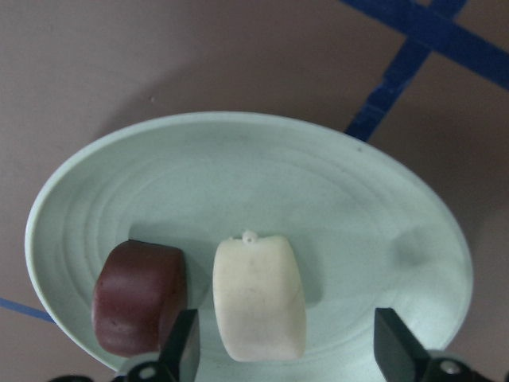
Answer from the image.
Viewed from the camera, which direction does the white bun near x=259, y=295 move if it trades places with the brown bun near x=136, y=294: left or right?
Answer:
left
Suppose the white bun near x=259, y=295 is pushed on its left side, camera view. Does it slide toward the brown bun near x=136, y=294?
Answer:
no
